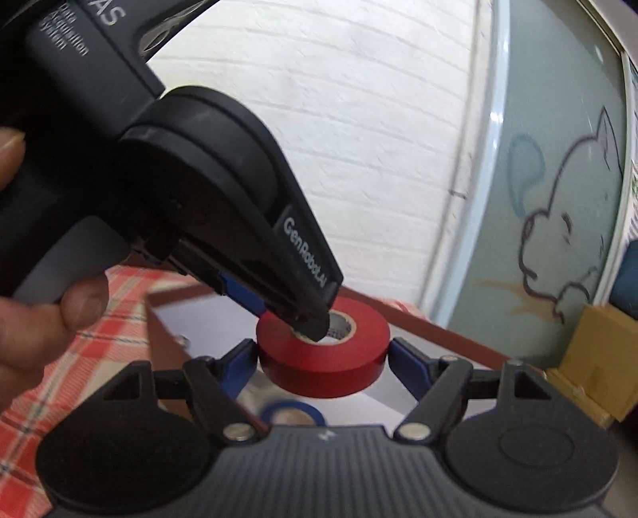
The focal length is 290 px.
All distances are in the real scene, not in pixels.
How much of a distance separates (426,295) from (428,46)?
21.84 inches

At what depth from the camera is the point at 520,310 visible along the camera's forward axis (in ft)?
2.394

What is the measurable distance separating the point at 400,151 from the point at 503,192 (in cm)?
28.0

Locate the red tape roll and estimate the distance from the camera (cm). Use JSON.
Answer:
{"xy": [319, 367], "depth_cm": 10.9}

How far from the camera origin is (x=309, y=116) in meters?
0.475

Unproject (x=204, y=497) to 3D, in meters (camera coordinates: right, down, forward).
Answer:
(-0.020, 0.038, 0.036)

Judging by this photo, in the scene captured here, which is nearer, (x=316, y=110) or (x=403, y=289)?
(x=316, y=110)

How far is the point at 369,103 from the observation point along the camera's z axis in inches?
19.18

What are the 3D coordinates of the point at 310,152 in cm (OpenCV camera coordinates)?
(-2.8, -21.2, 49.7)

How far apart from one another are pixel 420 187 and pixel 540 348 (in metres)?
0.779

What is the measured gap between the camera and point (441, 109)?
518 millimetres

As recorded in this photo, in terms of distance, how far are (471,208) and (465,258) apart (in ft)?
0.362

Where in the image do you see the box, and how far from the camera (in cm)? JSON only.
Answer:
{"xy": [419, 321], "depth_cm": 24.6}

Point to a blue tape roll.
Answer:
(291, 414)

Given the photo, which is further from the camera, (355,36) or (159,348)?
(355,36)

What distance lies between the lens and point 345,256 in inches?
22.66

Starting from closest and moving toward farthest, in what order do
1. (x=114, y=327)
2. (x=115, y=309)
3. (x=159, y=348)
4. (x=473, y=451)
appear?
(x=473, y=451)
(x=159, y=348)
(x=114, y=327)
(x=115, y=309)

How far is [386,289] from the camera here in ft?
2.036

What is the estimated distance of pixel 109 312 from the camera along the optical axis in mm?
307

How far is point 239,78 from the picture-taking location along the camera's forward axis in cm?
42.2
